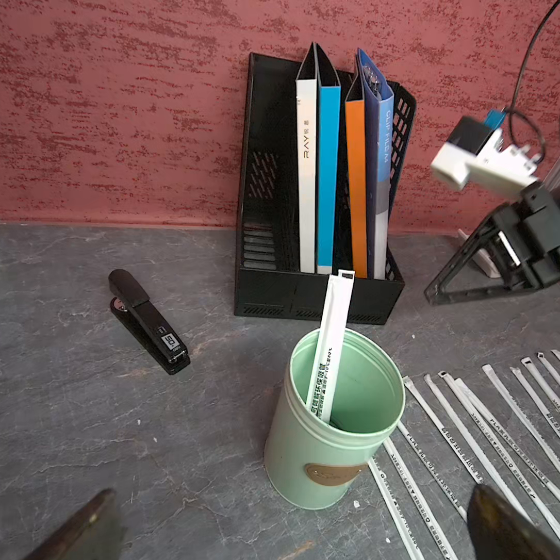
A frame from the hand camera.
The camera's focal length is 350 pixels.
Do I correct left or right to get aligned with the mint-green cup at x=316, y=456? Right
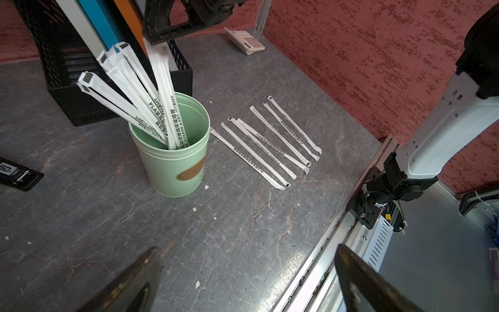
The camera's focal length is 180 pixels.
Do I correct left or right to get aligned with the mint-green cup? Left
